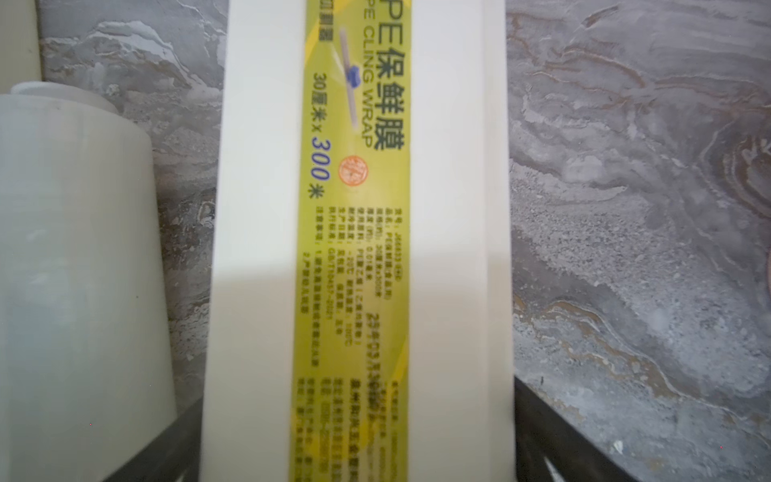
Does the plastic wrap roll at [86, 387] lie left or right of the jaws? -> Left.
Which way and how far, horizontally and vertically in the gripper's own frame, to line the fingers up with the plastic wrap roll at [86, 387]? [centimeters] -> Left: 12.9 cm and down: 2.4 cm.
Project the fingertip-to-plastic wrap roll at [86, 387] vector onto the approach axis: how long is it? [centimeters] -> 1.7 cm.
